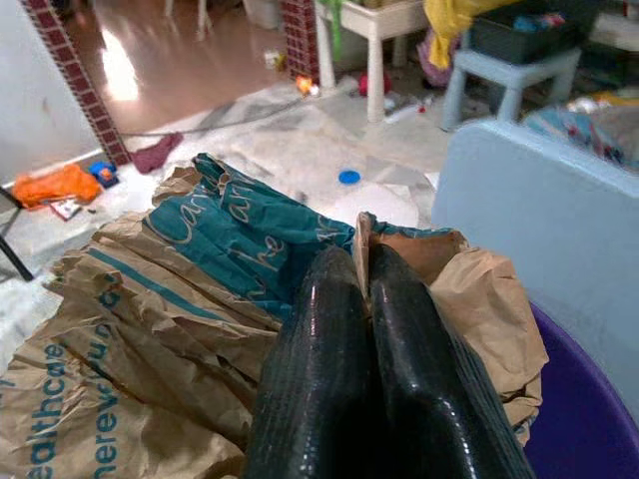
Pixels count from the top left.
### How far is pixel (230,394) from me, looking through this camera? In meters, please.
The distance from the camera to pixel (230,394) is 0.102 metres.

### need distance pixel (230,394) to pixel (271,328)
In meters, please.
Measured point to point, pixel (230,394) and pixel (271,328) are 0.019 metres apart.

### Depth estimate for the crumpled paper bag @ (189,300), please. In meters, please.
Looking through the camera, the crumpled paper bag @ (189,300) is about 0.107 metres away.

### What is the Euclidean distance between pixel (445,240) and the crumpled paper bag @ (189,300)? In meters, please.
The distance of pixel (445,240) from the crumpled paper bag @ (189,300) is about 0.072 metres.

